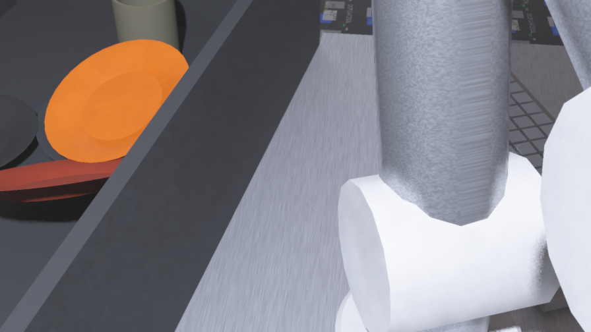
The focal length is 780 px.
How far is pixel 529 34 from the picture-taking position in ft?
8.593

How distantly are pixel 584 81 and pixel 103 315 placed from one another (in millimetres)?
302

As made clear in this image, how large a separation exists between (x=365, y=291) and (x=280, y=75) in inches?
12.74

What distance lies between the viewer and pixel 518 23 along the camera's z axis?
2.678 meters

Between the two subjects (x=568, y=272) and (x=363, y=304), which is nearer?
(x=568, y=272)

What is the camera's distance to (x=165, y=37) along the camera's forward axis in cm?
83.0

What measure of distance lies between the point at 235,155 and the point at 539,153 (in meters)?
0.285

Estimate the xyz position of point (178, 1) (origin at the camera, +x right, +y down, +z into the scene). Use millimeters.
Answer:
(-136, -192, 908)

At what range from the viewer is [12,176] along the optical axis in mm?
663

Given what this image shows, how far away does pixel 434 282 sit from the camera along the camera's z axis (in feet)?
1.433

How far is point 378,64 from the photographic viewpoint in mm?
437

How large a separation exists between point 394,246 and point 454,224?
0.126 ft

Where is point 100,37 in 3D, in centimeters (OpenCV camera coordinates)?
(-22.7, -15.0, 91.0)

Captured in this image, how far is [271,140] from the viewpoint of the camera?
764 millimetres

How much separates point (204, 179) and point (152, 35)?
28.5 cm

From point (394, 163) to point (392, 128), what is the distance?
21 mm

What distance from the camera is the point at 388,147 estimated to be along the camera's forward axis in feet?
1.466

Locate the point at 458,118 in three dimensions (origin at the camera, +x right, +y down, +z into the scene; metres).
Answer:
(0.087, -0.026, 0.417)

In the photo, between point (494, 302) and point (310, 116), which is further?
point (310, 116)

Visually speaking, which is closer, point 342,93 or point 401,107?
point 401,107

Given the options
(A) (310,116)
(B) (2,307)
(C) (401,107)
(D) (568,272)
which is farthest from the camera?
(A) (310,116)

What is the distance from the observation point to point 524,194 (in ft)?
1.493

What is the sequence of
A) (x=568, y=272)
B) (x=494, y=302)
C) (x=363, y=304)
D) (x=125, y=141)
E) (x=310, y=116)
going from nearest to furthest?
(x=568, y=272) < (x=494, y=302) < (x=363, y=304) < (x=125, y=141) < (x=310, y=116)
